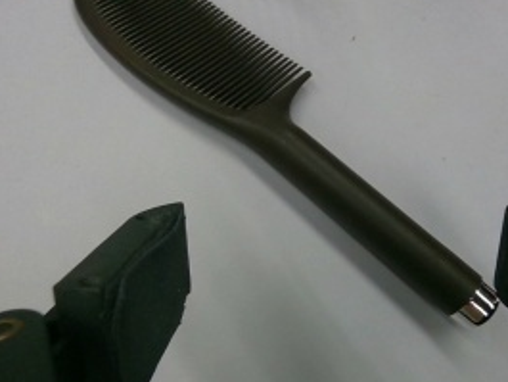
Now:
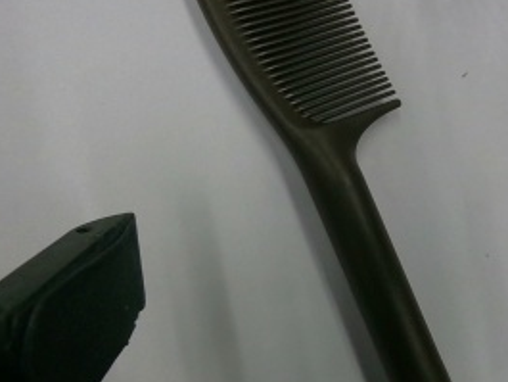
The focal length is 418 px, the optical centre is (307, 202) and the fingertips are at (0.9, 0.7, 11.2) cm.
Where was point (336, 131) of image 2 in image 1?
[266, 106]
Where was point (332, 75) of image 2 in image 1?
[242, 70]
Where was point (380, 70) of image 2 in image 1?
[279, 53]
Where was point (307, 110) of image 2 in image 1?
[234, 100]
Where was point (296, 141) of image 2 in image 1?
[236, 125]
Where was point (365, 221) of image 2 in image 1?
[325, 164]
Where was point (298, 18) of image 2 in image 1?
[186, 33]
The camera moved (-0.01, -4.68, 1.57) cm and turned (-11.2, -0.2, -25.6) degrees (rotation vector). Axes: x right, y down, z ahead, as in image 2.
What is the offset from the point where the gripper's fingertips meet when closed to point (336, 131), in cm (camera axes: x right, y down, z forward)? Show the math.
Same point in image 1: (266, 106)
Lens distortion: small
Corrected for the turn = (266, 106) rotated by (11.2, 0.2, 25.6) degrees = (332, 9)
Disparity in y = 9 - 131 = -122 px
Pixels from centre = 9 - 202 = -193 px
Depth = (focal length * move down - pixels from centre * move ahead) / disparity = (418 * (-4.68) - (-193) * 1.57) / (-122) = (-1956.24 - (-303.01)) / (-122) = -1653.23 / (-122) = 13.6 cm
Right of the camera = (x - centre x) * depth / focal length = (336 - 307) * 13.6 / 418 = 0.9 cm
Down from the camera = (y - centre y) * depth / focal length = (131 - 202) * 13.6 / 418 = -2.3 cm
Offset = (right, down, depth) - fingertips = (0.9, -2.3, 13.6) - (0.9, 0.7, 11.2) = (0.0, -3.0, 2.4) cm
Would the fingertips close on that exact spot? no
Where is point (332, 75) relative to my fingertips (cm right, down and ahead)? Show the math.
Same point in image 1: (242, 70)
Lens distortion: small
Corrected for the turn = (242, 70) rotated by (11.2, 0.2, 25.6) degrees = (326, -41)
Disparity in y = -41 - 75 = -116 px
Pixels from centre = -41 - 202 = -243 px
Depth = (focal length * move down - pixels from centre * move ahead) / disparity = (418 * (-4.68) - (-243) * 1.57) / (-116) = (-1956.24 - (-381.51)) / (-116) = -1574.73 / (-116) = 13.6 cm
Right of the camera = (x - centre x) * depth / focal length = (332 - 307) * 13.6 / 418 = 0.8 cm
Down from the camera = (y - centre y) * depth / focal length = (75 - 202) * 13.6 / 418 = -4.1 cm
Offset = (right, down, depth) - fingertips = (0.8, -4.1, 13.6) - (0.9, 0.7, 11.2) = (-0.1, -4.8, 2.4) cm
Would the fingertips close on that exact spot? no
